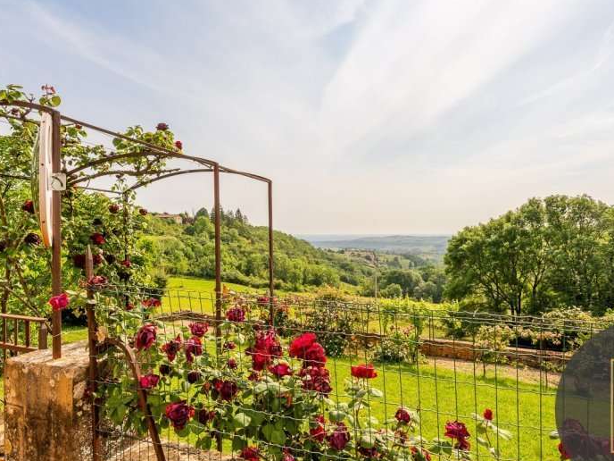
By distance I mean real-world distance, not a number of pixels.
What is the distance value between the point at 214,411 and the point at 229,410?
8 centimetres

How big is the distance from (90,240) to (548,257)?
54.2 feet

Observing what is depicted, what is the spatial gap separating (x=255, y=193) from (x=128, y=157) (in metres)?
1.35

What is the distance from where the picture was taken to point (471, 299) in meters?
16.7

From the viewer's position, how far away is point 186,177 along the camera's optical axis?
14.0ft

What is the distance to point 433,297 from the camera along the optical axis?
24.5 m

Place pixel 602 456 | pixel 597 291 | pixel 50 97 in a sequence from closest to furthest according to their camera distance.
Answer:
pixel 602 456, pixel 50 97, pixel 597 291

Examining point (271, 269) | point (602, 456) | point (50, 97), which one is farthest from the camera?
point (271, 269)

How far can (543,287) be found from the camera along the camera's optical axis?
1560 centimetres

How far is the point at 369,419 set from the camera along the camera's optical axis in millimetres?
1693

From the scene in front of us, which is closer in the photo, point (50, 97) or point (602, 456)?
point (602, 456)

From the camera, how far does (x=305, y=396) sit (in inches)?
68.8

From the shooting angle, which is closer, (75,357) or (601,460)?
(601,460)

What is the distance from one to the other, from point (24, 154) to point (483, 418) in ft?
16.0

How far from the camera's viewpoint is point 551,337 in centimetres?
163

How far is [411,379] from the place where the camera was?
6800 mm

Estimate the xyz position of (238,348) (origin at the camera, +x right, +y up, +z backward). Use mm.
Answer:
(-339, -599, -1935)

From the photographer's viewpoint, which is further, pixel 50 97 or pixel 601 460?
pixel 50 97

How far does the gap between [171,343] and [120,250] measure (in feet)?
11.3

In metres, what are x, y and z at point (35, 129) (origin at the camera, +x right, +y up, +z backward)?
(-2.64, 0.98, -3.84)

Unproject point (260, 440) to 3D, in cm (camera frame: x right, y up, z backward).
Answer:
(-21, -95, -172)

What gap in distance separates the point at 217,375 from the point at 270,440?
1.27 feet

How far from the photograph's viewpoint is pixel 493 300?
16.5 m
